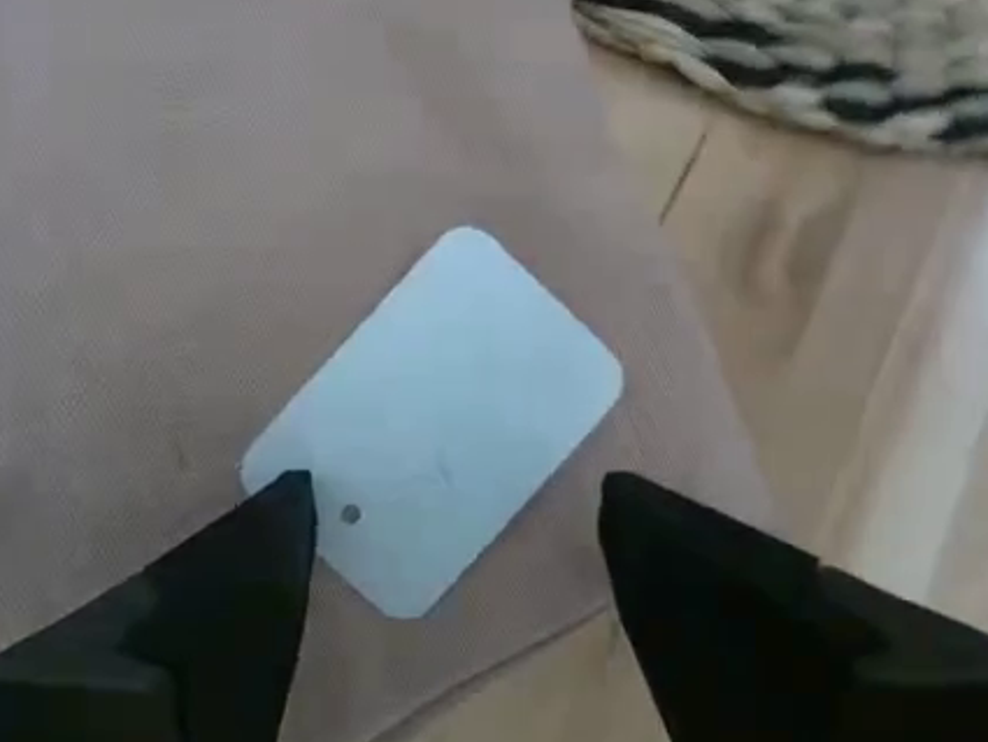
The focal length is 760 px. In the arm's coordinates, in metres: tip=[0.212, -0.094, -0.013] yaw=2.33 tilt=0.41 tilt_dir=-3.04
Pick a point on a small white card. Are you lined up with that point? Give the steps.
Small white card: pixel (463, 389)
Going straight down, the gripper lands at: (434, 492)
Offset right in the picture ~ 0.006 m
Offset up in the picture ~ 0.016 m
Picture right, in the arm's axes = (cos(yaw), sin(yaw)) = (cos(2.33), sin(2.33)) = (-0.688, 0.725)
Picture up, in the arm's axes = (-sin(yaw), cos(yaw)) = (-0.725, -0.688)
Move = offset right * picture right + offset up * picture up = 0.006 * (-0.688, 0.725) + 0.016 * (-0.725, -0.688) = (-0.016, -0.007) m
New position = tip + move = (0.212, -0.094) + (-0.016, -0.007) = (0.196, -0.101) m
Length of the move = sqrt((-0.016)**2 + (-0.007)**2) = 0.017 m
Lined up (within 0.02 m)? 0.017 < 0.02, so yes
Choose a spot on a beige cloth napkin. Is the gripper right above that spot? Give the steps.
Beige cloth napkin: pixel (54, 180)
Going straight down, the gripper lands at: (434, 492)
Offset right in the picture ~ -0.056 m
Offset up in the picture ~ 0.047 m
Picture right, in the arm's axes = (cos(yaw), sin(yaw)) = (cos(2.33), sin(2.33)) = (-0.688, 0.725)
Picture up, in the arm's axes = (-sin(yaw), cos(yaw)) = (-0.725, -0.688)
Move = offset right * picture right + offset up * picture up = -0.056 * (-0.688, 0.725) + 0.047 * (-0.725, -0.688) = (0.004, -0.073) m
New position = tip + move = (0.212, -0.094) + (0.004, -0.073) = (0.216, -0.167) m
Length of the move = sqrt(0.004**2 + (-0.073)**2) = 0.073 m
Lined up (within 0.02 m)? 0.073 >= 0.02, so no
